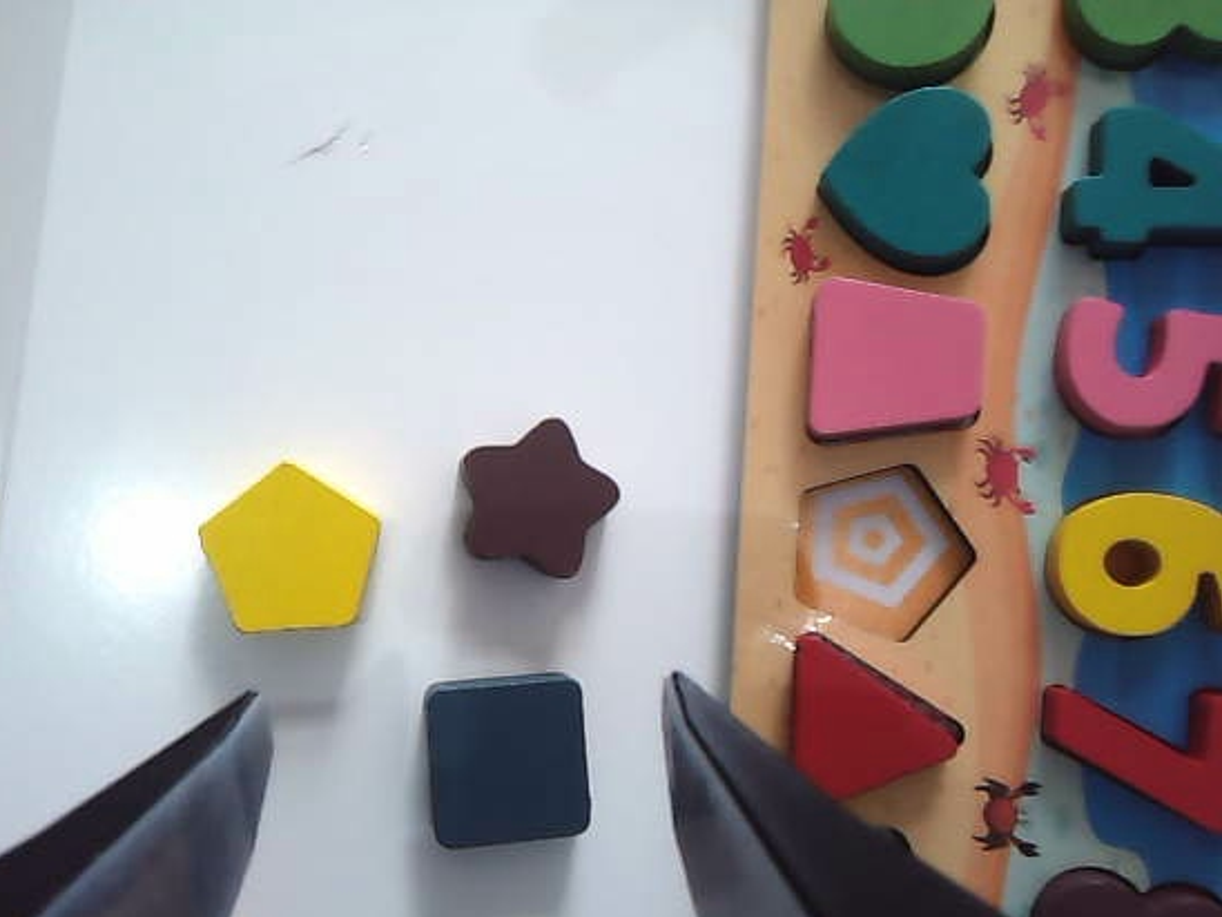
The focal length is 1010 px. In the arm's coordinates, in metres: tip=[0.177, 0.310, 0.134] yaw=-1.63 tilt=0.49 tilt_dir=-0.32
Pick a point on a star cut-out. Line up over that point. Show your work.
Star cut-out: at (538, 496)
Spot straight below the gripper: (415, 659)
Gap right in the picture ~ 0.022 m
Gap up in the picture ~ 0.036 m
Picture right, in the arm's axes = (cos(yaw), sin(yaw)) = (cos(-1.63), sin(-1.63)) = (-0.059, -0.998)
Picture up, in the arm's axes = (-sin(yaw), cos(yaw)) = (0.998, -0.059)
Move = gap right * picture right + gap up * picture up = 0.022 * (-0.059, -0.998) + 0.036 * (0.998, -0.059) = (0.035, -0.024) m
Target = tip + move = (0.177, 0.310) + (0.035, -0.024) = (0.212, 0.286) m
Length of the move = sqrt(0.035**2 + (-0.024)**2) = 0.042 m
Lined up before the move (within 0.02 m)? 0.042 >= 0.02, so no
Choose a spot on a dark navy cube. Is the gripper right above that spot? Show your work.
Dark navy cube: at (502, 735)
Spot straight below the gripper: (415, 659)
Gap right in the picture ~ 0.018 m
Gap up in the picture ~ -0.013 m
Picture right, in the arm's axes = (cos(yaw), sin(yaw)) = (cos(-1.63), sin(-1.63)) = (-0.059, -0.998)
Picture up, in the arm's axes = (-sin(yaw), cos(yaw)) = (0.998, -0.059)
Move = gap right * picture right + gap up * picture up = 0.018 * (-0.059, -0.998) + (-0.013) * (0.998, -0.059) = (-0.014, -0.017) m
Target = tip + move = (0.177, 0.310) + (-0.014, -0.017) = (0.163, 0.293) m
Length of the move = sqrt((-0.014)**2 + (-0.017)**2) = 0.022 m
Lined up (within 0.02 m)? 0.022 >= 0.02, so no
